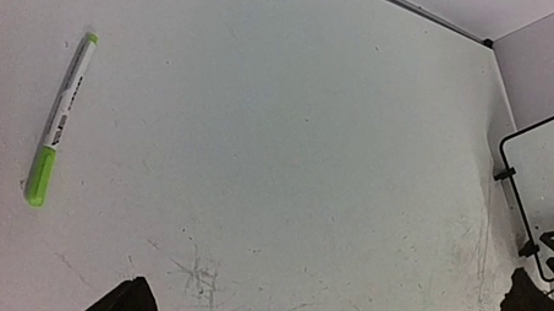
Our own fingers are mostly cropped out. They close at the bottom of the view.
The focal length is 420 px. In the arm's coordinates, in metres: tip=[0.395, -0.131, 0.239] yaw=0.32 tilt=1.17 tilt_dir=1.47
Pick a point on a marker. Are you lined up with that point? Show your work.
Marker: at (48, 152)
Where the gripper would land if lowered vertically: (100, 297)
Gap right in the image ≈ -0.060 m
Gap up in the image ≈ 0.088 m
Image right, in the arm's axes = (cos(yaw), sin(yaw)) = (cos(0.32), sin(0.32)) = (0.949, 0.315)
Image up, in the arm's axes = (-sin(yaw), cos(yaw)) = (-0.315, 0.949)
Move = gap right × image right + gap up × image up = -0.060 × (0.949, 0.315) + 0.088 × (-0.315, 0.949) = (-0.085, 0.065) m
Goal = tip + move = (0.395, -0.131) + (-0.085, 0.065) = (0.310, -0.066) m
Length of the move = √((-0.085)² + 0.065²) = 0.107 m
Lined up (within 0.02 m)? 0.107 ≥ 0.02, so no
